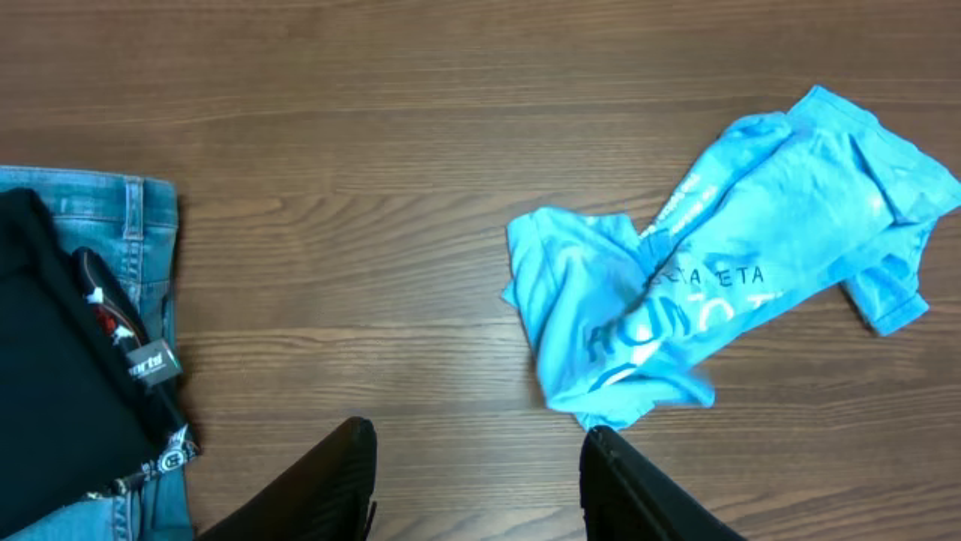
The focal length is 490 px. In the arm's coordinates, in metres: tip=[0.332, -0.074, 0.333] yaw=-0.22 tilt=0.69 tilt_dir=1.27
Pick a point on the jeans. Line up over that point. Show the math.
Jeans: pixel (111, 209)
Going straight down, the gripper lands at: (452, 397)
Offset right in the image ≈ -0.269 m
Offset up in the image ≈ 0.141 m
Image right, in the arm's axes = (cos(yaw), sin(yaw)) = (cos(-0.22), sin(-0.22)) = (0.976, -0.218)
Image up, in the arm's axes = (-sin(yaw), cos(yaw)) = (0.218, 0.976)
Move = offset right · image right + offset up · image up = -0.269 · (0.976, -0.218) + 0.141 · (0.218, 0.976) = (-0.232, 0.196) m
New position = tip + move = (0.332, -0.074) + (-0.232, 0.196) = (0.100, 0.122) m
Distance to move = √((-0.232)² + 0.196²) = 0.304 m
Lined up before the move (within 0.02 m)? 0.304 ≥ 0.02, so no
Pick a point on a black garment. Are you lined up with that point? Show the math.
Black garment: pixel (81, 429)
Going straight down, the gripper lands at: (452, 397)
Offset right in the image ≈ -0.237 m
Offset up in the image ≈ -0.019 m
Image right, in the arm's axes = (cos(yaw), sin(yaw)) = (cos(-0.22), sin(-0.22)) = (0.976, -0.218)
Image up, in the arm's axes = (-sin(yaw), cos(yaw)) = (0.218, 0.976)
Move = offset right · image right + offset up · image up = -0.237 · (0.976, -0.218) + (-0.019) · (0.218, 0.976) = (-0.235, 0.033) m
New position = tip + move = (0.332, -0.074) + (-0.235, 0.033) = (0.097, -0.041) m
Distance to move = √((-0.235)² + 0.033²) = 0.237 m
Lined up (within 0.02 m)? 0.237 ≥ 0.02, so no
